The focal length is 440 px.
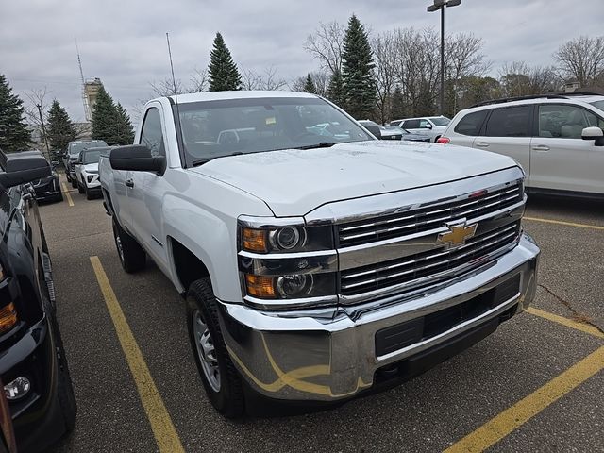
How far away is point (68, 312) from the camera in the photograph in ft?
14.3

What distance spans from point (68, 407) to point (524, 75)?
58022 millimetres

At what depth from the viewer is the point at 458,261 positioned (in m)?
2.21

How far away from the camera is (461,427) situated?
235 cm

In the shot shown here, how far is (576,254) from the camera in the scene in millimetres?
4855

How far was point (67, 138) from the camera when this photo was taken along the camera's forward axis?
139 feet

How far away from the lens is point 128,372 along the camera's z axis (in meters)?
3.15

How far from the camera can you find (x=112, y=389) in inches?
116

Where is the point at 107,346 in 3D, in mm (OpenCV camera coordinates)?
(-1564, 966, 3568)

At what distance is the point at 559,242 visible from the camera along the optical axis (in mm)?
5359

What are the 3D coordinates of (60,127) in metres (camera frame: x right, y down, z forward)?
(-23.36, -9.55, 43.06)

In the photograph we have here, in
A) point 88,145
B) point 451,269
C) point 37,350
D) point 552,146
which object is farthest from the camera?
point 88,145

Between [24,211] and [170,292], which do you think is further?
[170,292]

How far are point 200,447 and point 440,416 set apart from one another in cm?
130

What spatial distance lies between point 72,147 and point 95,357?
59.5ft

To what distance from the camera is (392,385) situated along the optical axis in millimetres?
2018

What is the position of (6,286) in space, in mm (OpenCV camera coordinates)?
(-1214, 246, 1824)

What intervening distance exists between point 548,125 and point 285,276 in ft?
21.2

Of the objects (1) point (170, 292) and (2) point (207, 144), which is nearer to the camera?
(2) point (207, 144)

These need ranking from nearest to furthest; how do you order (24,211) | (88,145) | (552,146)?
(24,211), (552,146), (88,145)

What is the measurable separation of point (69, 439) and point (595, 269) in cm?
464

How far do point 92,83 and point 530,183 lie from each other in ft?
194
